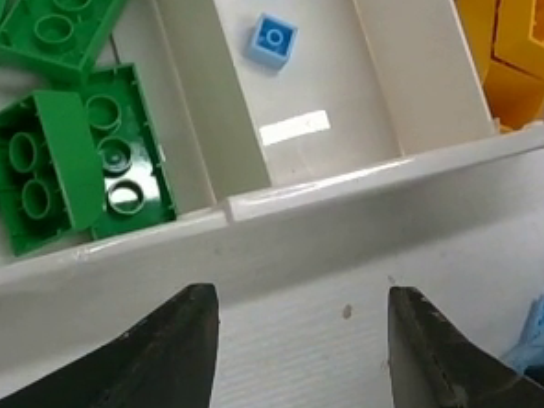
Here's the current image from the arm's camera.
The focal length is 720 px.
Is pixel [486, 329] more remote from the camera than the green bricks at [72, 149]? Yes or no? Yes
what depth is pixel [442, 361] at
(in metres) 0.099 metres
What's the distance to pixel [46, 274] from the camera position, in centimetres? 17.7 centimetres
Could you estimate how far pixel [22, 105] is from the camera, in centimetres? 23.9 centimetres
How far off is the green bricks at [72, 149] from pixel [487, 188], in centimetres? 18.4 centimetres
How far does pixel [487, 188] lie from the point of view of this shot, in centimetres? 32.4 centimetres
